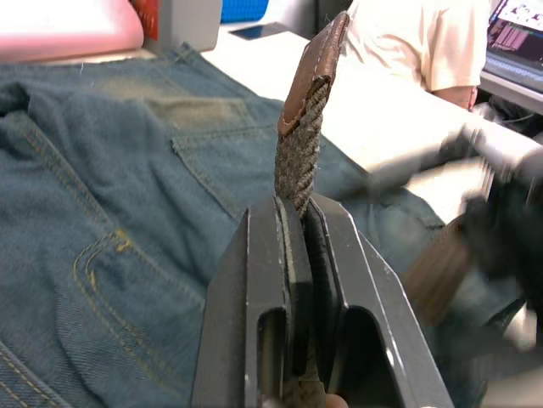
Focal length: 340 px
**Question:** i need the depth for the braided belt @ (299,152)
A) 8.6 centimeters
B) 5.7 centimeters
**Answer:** A) 8.6 centimeters

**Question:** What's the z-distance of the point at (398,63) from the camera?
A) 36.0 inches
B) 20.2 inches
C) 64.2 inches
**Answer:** A) 36.0 inches

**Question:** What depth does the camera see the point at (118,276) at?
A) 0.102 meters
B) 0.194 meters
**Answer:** B) 0.194 meters

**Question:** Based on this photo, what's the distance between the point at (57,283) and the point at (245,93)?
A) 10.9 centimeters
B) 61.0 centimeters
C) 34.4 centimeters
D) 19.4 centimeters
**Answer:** C) 34.4 centimeters

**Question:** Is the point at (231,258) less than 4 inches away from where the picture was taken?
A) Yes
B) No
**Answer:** A) Yes

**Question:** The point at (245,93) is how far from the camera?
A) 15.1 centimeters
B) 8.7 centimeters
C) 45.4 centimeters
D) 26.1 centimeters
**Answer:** C) 45.4 centimeters

